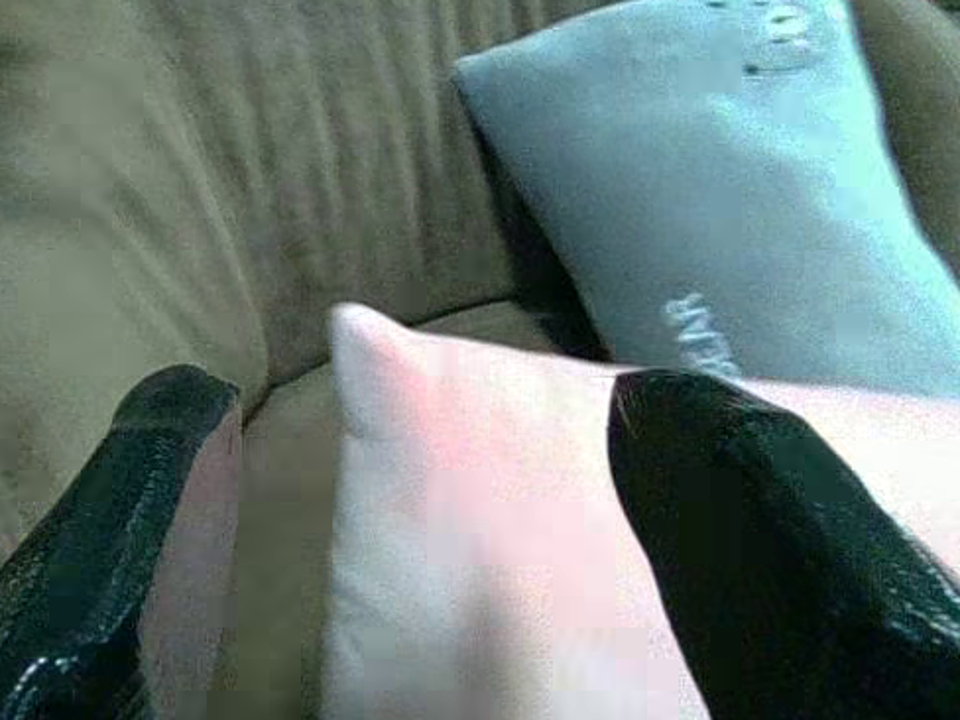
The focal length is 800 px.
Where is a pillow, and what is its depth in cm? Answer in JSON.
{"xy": [689, 136], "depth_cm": 51.0}
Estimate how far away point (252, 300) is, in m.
0.556
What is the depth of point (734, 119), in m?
0.507
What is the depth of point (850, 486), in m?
0.070
